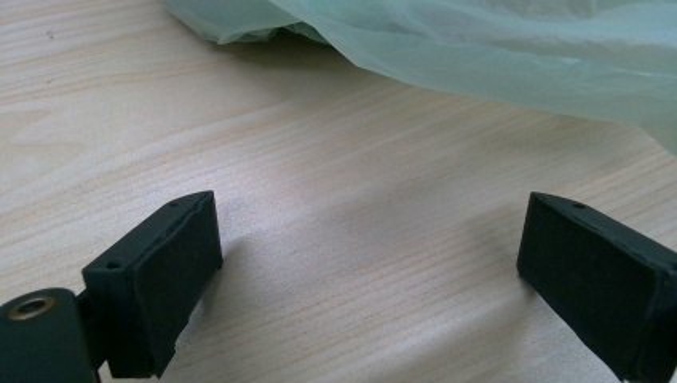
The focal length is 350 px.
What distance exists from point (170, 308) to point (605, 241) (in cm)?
8.5

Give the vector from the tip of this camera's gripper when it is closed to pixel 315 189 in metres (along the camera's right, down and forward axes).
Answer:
(-0.017, -0.008, 0.001)

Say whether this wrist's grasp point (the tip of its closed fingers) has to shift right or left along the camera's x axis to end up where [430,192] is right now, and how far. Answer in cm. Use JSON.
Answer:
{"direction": "right", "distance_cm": 2.0}

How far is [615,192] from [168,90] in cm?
16.4

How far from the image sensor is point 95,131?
0.411 ft

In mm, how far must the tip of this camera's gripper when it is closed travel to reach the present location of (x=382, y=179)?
13

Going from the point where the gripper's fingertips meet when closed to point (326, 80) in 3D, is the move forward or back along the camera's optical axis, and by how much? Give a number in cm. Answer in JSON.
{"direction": "forward", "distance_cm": 2.2}

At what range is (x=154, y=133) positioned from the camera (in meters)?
0.125

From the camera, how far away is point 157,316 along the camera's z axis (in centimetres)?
6.5

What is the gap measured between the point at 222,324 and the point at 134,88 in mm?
98

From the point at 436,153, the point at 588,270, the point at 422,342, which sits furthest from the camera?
the point at 436,153

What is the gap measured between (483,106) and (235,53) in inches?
3.96

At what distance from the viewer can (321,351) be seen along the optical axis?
0.092 metres

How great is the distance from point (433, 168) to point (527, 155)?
3.4 centimetres

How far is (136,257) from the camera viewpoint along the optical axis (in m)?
0.062

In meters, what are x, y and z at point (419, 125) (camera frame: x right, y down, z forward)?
(0.029, -0.024, 0.125)

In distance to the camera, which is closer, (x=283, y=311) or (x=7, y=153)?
(x=283, y=311)

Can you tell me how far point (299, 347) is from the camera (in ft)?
0.305

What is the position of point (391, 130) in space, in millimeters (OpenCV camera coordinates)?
(19, -22, 125)

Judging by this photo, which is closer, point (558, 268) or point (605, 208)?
point (558, 268)

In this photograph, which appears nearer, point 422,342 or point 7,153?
point 422,342

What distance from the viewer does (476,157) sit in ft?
0.392

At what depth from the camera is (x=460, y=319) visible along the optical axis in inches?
3.78

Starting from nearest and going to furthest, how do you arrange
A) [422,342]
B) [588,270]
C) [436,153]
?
[588,270] → [422,342] → [436,153]

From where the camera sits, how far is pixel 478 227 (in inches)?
4.26

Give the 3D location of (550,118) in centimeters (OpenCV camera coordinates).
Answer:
(7.8, -2.7, 12.7)

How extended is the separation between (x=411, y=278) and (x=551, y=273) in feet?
0.118
